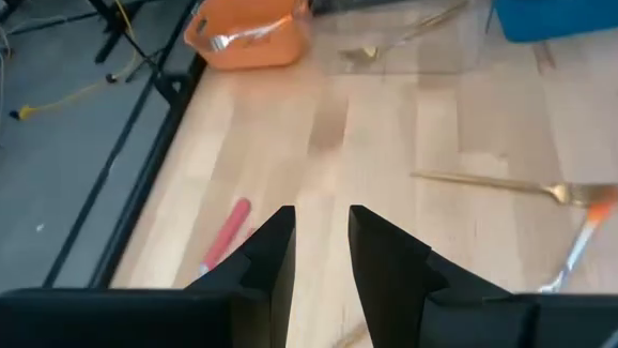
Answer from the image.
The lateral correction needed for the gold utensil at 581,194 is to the right.
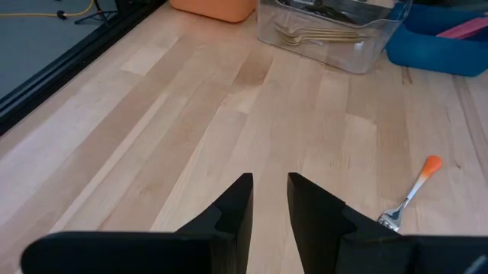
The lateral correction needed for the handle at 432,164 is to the right.
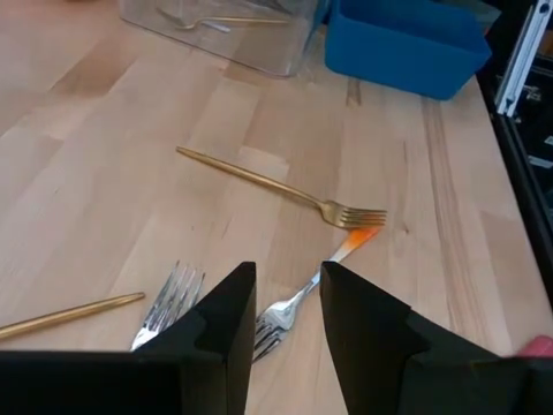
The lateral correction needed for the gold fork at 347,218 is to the right.
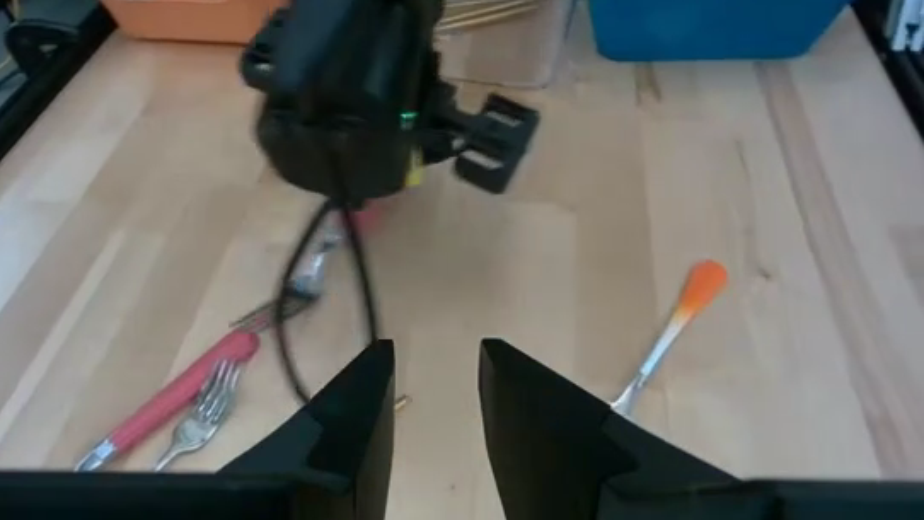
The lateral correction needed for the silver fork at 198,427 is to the left.
